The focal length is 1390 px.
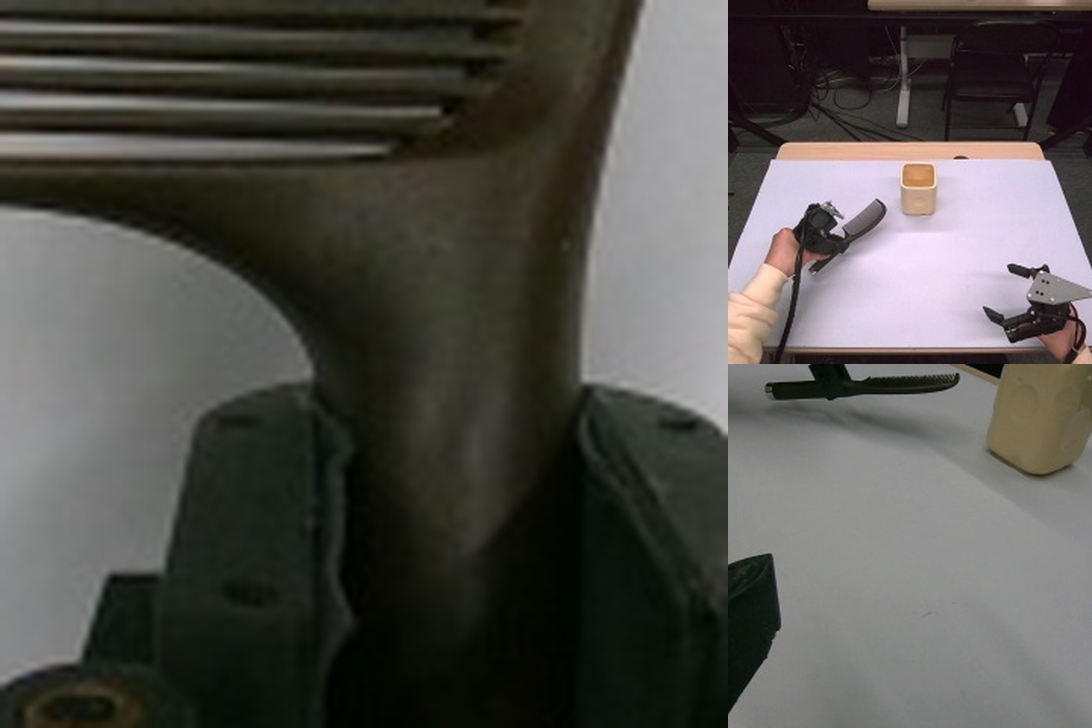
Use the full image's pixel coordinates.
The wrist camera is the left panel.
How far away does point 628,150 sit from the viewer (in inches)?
5.69

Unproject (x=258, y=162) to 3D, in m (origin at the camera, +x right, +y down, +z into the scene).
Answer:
(-0.007, -0.012, 0.088)

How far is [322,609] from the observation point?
0.079 metres

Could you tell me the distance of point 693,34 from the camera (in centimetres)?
14.8

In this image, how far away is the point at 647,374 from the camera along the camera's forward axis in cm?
13.9

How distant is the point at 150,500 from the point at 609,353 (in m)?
0.048

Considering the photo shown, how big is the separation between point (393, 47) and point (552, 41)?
0.011 m

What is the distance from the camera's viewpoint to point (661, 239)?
0.467 feet

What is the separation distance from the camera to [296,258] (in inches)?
3.55

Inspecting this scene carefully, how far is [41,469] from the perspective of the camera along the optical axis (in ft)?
0.438

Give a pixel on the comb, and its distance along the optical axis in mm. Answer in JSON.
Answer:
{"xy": [405, 124], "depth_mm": 89}

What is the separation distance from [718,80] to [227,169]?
7.6 centimetres

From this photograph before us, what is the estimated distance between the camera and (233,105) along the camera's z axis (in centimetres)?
8.8

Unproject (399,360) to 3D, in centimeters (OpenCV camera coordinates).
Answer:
(0.2, 0.0, 9.2)
